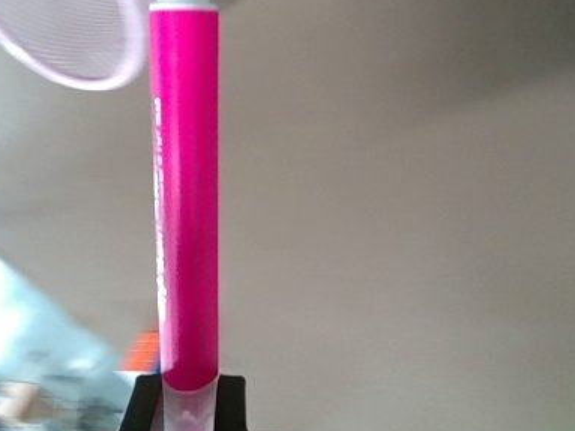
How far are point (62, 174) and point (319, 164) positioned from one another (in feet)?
0.872

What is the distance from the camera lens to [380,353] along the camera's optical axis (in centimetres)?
53.2

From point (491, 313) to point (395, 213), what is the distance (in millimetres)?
108

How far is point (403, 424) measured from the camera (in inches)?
24.93

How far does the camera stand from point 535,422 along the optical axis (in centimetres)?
51.5

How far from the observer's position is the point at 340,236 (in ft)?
1.380

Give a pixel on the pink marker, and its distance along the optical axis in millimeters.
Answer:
(185,207), 131 millimeters

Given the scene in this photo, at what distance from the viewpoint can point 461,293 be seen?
41.7 centimetres

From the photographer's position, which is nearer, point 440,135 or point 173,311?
point 173,311

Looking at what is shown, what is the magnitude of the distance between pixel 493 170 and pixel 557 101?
0.180ft

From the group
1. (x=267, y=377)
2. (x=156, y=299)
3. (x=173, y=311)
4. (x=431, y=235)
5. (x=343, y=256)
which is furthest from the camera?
(x=267, y=377)

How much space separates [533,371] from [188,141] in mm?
411

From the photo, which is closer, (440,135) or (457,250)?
(440,135)

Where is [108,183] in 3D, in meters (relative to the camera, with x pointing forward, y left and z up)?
(0.492, 0.155, 0.027)

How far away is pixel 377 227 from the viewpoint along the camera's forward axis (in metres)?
0.397

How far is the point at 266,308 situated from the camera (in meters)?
0.555

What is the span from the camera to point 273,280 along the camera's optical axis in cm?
50.6

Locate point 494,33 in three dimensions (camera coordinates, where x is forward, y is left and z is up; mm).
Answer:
(262, -90, 80)
